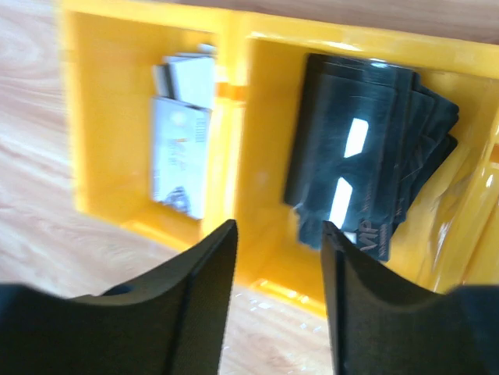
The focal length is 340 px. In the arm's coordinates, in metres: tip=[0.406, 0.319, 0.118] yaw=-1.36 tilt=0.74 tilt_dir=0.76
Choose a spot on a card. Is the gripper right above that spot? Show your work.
Card: pixel (180, 120)
Spot straight below the gripper: (329, 193)
Offset right in the picture ≈ -0.117 m
Offset up in the picture ≈ 0.041 m
Picture right, in the arm's axes = (cos(yaw), sin(yaw)) = (cos(-1.36), sin(-1.36)) = (0.209, -0.978)
Picture up, in the arm's axes = (-sin(yaw), cos(yaw)) = (0.978, 0.209)
Move = offset right · picture right + offset up · picture up = -0.117 · (0.209, -0.978) + 0.041 · (0.978, 0.209) = (0.016, 0.123) m
Target = tip + move = (0.406, 0.319) + (0.016, 0.123) = (0.422, 0.442) m
Length of the move = √(0.016² + 0.123²) = 0.124 m
Lined up (within 0.02 m)? 0.124 ≥ 0.02, so no
